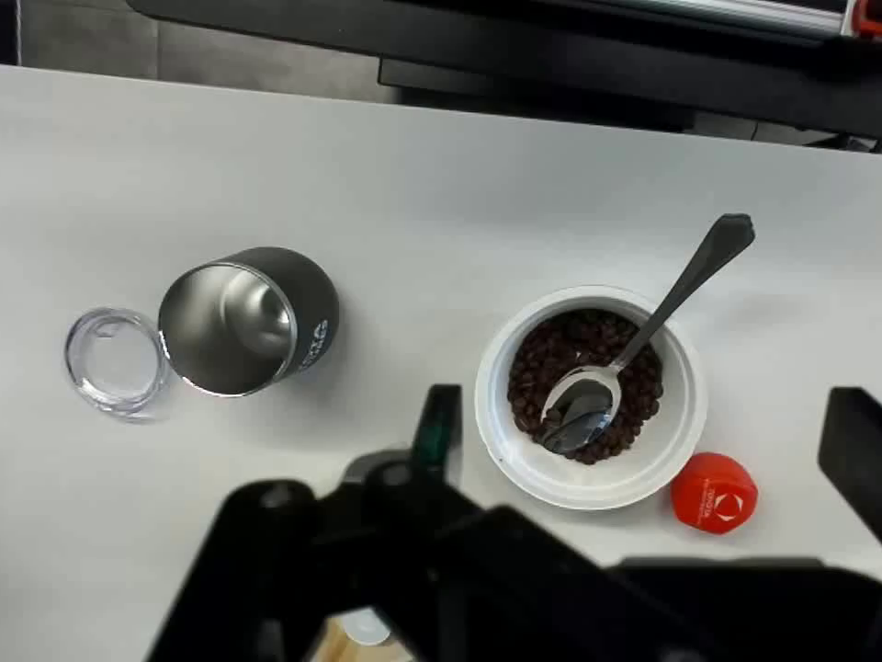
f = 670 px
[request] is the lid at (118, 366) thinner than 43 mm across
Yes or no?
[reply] No.
